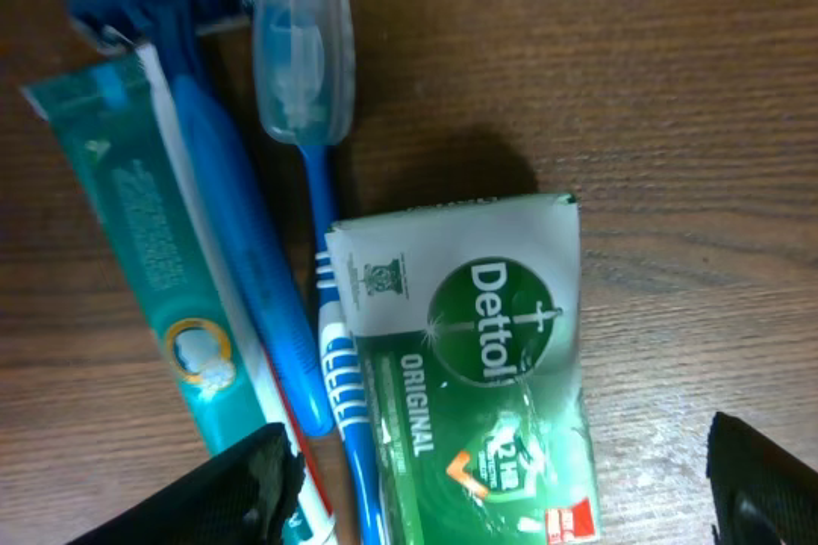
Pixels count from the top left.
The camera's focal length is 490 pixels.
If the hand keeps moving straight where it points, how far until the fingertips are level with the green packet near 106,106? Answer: Close to 44mm.
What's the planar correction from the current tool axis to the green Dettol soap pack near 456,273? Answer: Go 5mm left and 28mm up.
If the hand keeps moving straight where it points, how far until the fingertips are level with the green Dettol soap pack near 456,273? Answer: Close to 22mm.
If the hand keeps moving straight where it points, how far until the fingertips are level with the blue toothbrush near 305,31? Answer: Close to 39mm.
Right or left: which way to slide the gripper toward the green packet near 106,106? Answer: Easy: left.
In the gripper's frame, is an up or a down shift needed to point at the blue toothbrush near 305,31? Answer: You'd move up.
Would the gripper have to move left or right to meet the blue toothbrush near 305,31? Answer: Left, judging by the image.
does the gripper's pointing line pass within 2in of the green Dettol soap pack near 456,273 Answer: yes
